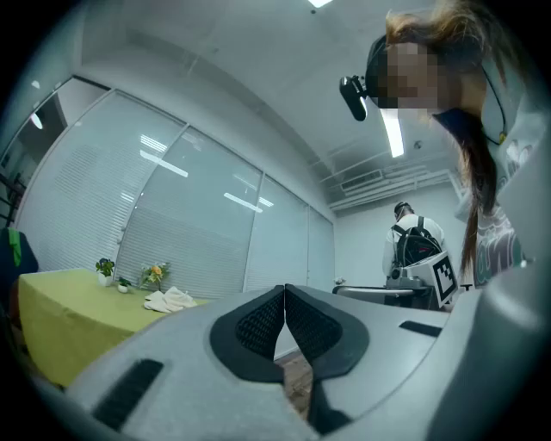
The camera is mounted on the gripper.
Q: depth of pixel 196,193
Options: 0.33 m | 0.71 m | 1.03 m | 0.49 m
A: 1.03 m
Q: Can you tell how far pixel 351,248 is from the camera?
Options: 4.22 m | 2.54 m | 1.54 m
A: 2.54 m
Q: Find the depth of pixel 341,161.
Options: 5.22 m | 2.43 m | 1.13 m
A: 2.43 m
Q: Would pixel 245,263 be more than 3 m from the camera in this shot?
Options: No | Yes
A: No
Q: Say whether pixel 193,213 is located less than 2.2 m from the camera that shot this.
Options: Yes | No
A: Yes
